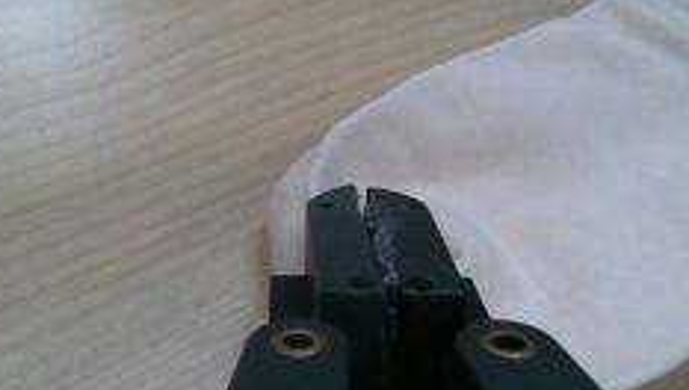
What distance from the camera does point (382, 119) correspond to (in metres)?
0.144

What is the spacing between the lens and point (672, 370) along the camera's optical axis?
0.151 meters

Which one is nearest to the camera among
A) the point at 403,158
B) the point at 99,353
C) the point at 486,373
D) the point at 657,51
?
the point at 486,373

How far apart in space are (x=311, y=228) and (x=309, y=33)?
0.116m

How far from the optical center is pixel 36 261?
0.130m

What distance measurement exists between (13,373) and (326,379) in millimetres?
77

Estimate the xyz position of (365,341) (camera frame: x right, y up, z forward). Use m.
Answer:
(0.002, -0.019, 0.082)

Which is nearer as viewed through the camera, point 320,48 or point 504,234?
point 504,234

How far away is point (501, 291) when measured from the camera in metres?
0.133

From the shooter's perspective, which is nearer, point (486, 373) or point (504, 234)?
point (486, 373)

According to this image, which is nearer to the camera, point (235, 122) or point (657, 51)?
point (235, 122)

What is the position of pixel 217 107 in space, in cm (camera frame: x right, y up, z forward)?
(-3.4, 2.3, 17.0)

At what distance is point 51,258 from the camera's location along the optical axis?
0.131 m

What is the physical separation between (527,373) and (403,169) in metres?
0.083

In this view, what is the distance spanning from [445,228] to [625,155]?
68 millimetres

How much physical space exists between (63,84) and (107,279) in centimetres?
6.0

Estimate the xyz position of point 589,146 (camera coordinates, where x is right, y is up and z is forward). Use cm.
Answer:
(6.4, 1.2, 17.4)

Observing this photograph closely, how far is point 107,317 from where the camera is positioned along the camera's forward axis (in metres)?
0.126

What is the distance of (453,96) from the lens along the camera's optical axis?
0.159m

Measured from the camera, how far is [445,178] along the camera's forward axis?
155 mm

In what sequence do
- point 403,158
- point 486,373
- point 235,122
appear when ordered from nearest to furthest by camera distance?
point 486,373 < point 403,158 < point 235,122

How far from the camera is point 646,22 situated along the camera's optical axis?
0.192 metres

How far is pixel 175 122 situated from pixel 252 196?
30mm
